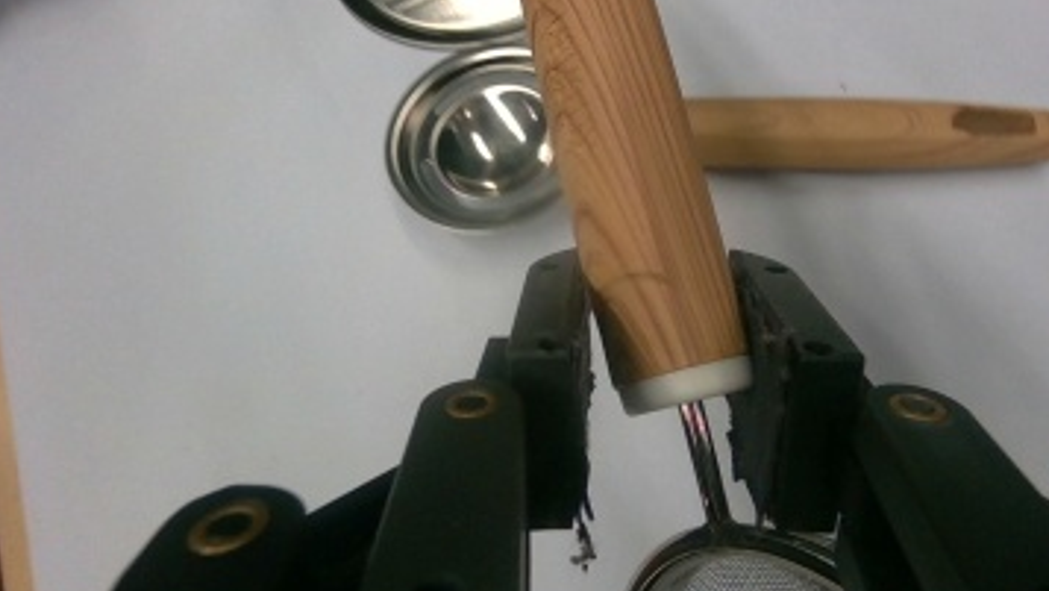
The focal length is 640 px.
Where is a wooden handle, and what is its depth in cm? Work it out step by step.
Location: (630, 172)
Edges: (559, 173), (690, 140)
Size in pixels = sqrt((690 - 559)**2 + (173 - 140)**2) = 135 px
Actual size ~ 2.2 cm
Distance = focal length * actual size / size in pixels = 640 * 2.2 / 135 = 10.4 cm
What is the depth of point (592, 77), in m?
0.10
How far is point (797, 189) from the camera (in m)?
0.20
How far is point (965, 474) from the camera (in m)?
0.06
